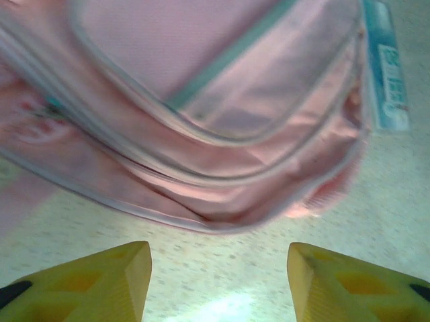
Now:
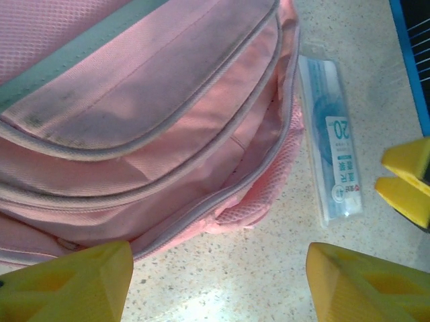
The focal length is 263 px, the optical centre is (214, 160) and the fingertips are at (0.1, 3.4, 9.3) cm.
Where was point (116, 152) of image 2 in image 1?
[250, 141]
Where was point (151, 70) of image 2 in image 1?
[270, 76]
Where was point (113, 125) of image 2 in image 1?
[248, 120]
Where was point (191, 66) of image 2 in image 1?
[298, 72]
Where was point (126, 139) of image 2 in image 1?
[258, 131]
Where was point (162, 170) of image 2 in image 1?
[273, 158]
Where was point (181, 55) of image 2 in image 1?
[289, 64]
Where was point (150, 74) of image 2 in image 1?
[269, 80]
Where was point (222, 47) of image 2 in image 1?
[320, 56]
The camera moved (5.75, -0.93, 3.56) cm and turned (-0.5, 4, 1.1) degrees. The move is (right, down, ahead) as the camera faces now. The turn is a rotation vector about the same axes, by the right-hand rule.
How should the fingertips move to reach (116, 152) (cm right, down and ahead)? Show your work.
Match in image 1: (250, 141)
Lens distortion: small
Corrected for the turn = (250, 141) rotated by (0.5, -4, -1.1) degrees = (231, 138)
Disparity in x = 231 - 116 = 115 px
Pixels from centre = 231 - 214 = 17 px
Depth = (focal length * move right - pixels from centre * move ahead) / disparity = (263 * 5.75 - 17 * 3.56) / 115 = (1512.25 - 60.52) / 115 = 1451.73 / 115 = 12.6 cm
Right of the camera = (x - centre x) * depth / focal length = (116 - 214) * 12.6 / 263 = -4.7 cm
Down from the camera = (y - centre y) * depth / focal length = (152 - 160) * 12.6 / 263 = -0.4 cm
From the fingertips = (right, down, depth) - fingertips = (-4.7, -0.4, 12.6) - (0.1, 3.4, 9.3) = (-4.8, -3.8, 3.3) cm
Between the fingers? no
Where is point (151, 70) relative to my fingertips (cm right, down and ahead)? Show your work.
Match in image 1: (270, 76)
Lens distortion: small
Corrected for the turn = (270, 76) rotated by (0.5, -4, -1.1) degrees = (250, 74)
Disparity in x = 250 - 151 = 99 px
Pixels from centre = 250 - 214 = 36 px
Depth = (focal length * move right - pixels from centre * move ahead) / disparity = (263 * 5.75 - 36 * 3.56) / 99 = (1512.25 - 128.16) / 99 = 1384.09 / 99 = 14.0 cm
Right of the camera = (x - centre x) * depth / focal length = (151 - 214) * 14.0 / 263 = -3.4 cm
Down from the camera = (y - centre y) * depth / focal length = (70 - 160) * 14.0 / 263 = -4.8 cm
From the fingertips = (right, down, depth) - fingertips = (-3.4, -4.8, 14.0) - (0.1, 3.4, 9.3) = (-3.5, -8.2, 4.7) cm
Between the fingers? no
